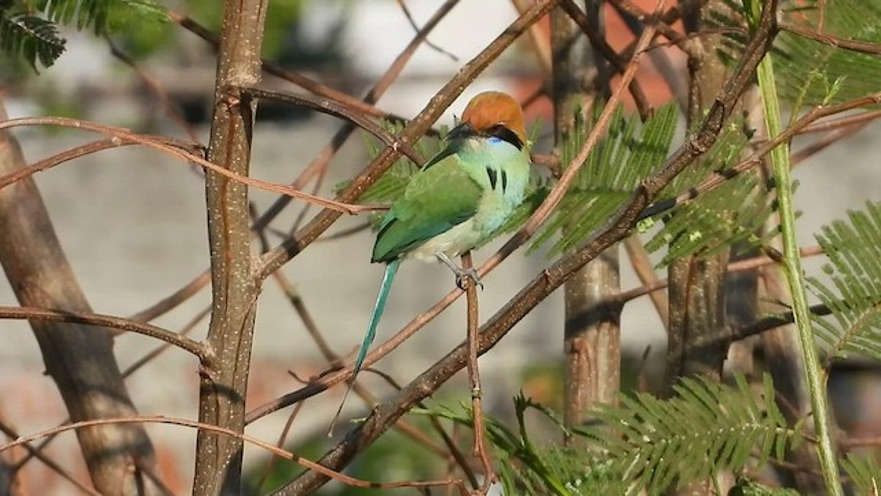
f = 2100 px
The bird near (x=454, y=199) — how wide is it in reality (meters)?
0.09 m
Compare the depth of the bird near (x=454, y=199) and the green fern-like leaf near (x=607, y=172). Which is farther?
The bird
